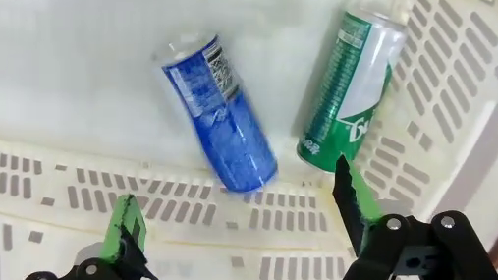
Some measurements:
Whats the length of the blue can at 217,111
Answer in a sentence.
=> In the real world, the longest dimension of the blue can at 217,111 is about 13.7 centimetres.
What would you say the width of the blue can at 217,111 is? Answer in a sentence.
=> The physical width of the blue can at 217,111 comes out to 4.4 centimetres.
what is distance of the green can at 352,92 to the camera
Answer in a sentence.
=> The picture puts the green can at 352,92 at a depth of 25.6 centimetres.
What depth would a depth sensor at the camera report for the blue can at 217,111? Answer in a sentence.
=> The distance between the lens and the blue can at 217,111 is 25.3 centimetres.
